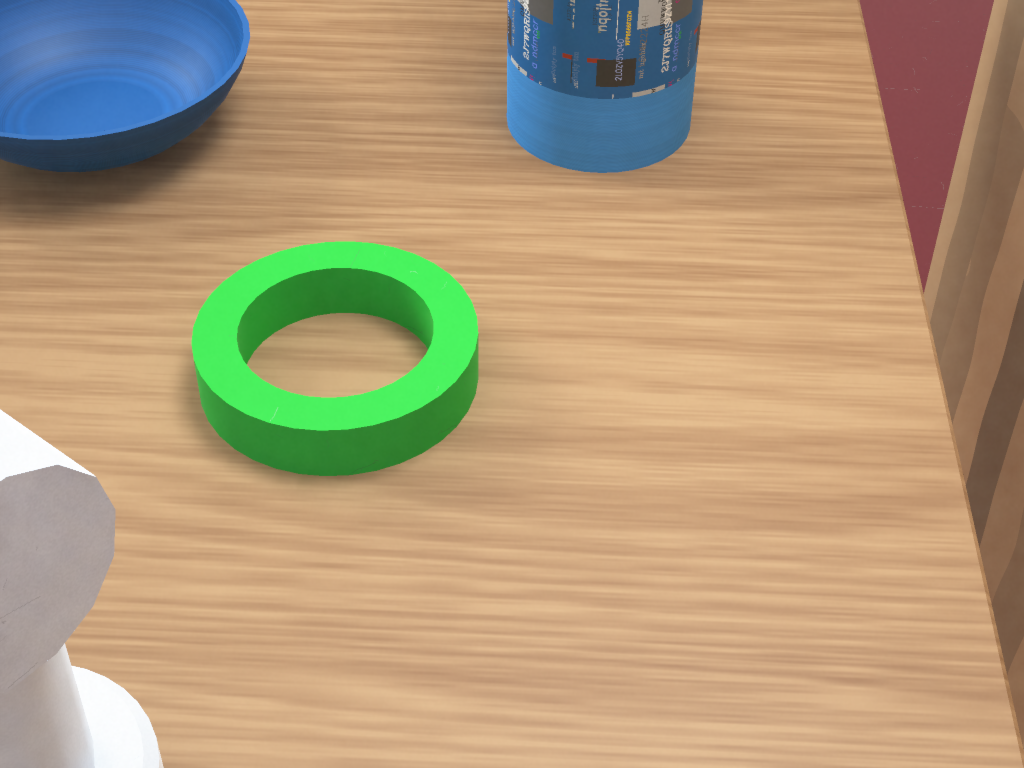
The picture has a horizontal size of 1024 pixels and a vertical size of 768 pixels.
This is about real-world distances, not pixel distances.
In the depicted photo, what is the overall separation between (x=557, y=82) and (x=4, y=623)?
0.411 meters

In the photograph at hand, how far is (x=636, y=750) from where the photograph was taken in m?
0.517

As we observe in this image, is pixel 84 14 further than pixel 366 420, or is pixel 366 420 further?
pixel 84 14

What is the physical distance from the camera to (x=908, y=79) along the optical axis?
2.484 metres

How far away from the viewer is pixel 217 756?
514mm

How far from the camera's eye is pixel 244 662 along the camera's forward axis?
1.775 feet

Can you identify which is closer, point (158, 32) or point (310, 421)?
point (310, 421)

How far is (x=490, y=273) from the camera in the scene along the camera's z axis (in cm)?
69.1

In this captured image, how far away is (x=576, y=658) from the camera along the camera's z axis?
1.783 feet

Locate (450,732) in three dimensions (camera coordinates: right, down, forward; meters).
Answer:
(-0.020, 0.112, 0.521)

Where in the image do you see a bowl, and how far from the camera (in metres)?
(112, 77), 0.791 metres

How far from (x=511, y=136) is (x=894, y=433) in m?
0.246

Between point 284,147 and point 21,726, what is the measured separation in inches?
15.37

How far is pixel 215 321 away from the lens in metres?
0.630

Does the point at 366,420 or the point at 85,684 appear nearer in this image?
the point at 85,684

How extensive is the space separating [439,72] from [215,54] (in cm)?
11.0

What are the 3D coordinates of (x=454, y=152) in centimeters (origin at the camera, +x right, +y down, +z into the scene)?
(-2.7, -10.8, 75.5)

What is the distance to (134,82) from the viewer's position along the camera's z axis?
0.788 m
